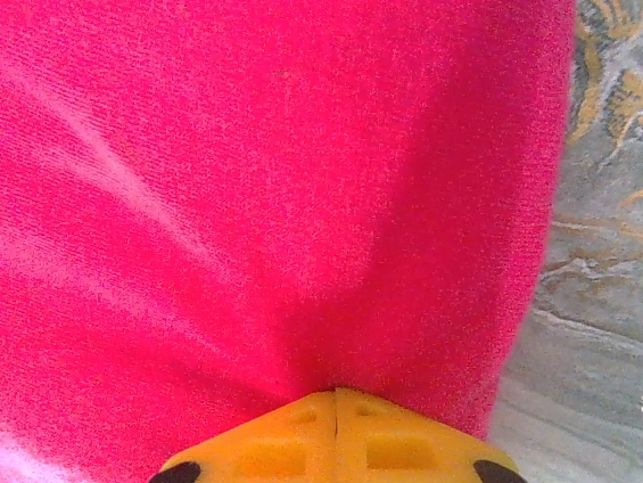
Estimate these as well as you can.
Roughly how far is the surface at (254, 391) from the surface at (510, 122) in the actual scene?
7.2 cm.
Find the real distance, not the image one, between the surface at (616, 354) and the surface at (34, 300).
11.8 cm.
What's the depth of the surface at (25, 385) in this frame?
10.8 cm.
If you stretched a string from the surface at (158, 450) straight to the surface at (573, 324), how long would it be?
9.5 cm.
